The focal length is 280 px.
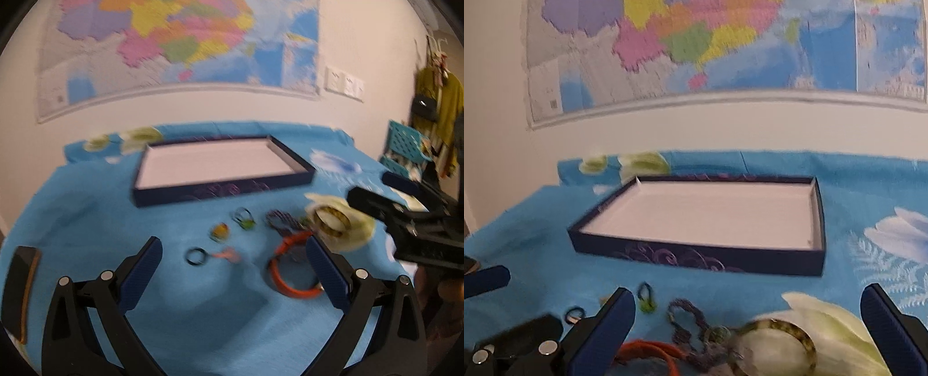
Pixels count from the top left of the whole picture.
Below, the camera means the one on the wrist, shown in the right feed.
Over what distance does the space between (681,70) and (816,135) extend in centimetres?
27.2

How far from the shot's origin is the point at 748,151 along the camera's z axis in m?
0.49

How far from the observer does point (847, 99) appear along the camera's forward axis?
0.40m

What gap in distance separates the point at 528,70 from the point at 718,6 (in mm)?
532

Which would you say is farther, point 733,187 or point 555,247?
point 733,187

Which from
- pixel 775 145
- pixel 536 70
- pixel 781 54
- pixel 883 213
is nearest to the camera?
pixel 883 213

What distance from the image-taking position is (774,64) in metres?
0.42

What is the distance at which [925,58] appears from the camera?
31.4 cm

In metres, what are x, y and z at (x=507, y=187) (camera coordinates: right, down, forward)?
(-0.675, -0.021, 0.821)

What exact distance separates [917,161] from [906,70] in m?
0.16

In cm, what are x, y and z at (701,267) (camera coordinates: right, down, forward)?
(0.4, 7.9, 26.8)

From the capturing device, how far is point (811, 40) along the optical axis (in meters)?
0.39

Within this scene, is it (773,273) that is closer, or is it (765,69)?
(773,273)

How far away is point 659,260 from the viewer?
0.28 meters

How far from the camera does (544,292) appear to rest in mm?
259

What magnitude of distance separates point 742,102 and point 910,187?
1.093ft

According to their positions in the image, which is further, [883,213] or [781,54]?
[781,54]

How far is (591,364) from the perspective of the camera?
0.07 m

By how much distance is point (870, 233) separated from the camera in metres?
0.27

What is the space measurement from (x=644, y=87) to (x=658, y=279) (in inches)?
15.42

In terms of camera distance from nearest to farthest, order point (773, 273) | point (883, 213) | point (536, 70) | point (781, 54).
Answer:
point (773, 273), point (883, 213), point (781, 54), point (536, 70)

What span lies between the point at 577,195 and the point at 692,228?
28.9cm

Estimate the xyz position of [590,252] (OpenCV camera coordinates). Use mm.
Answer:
(-131, 74, 317)
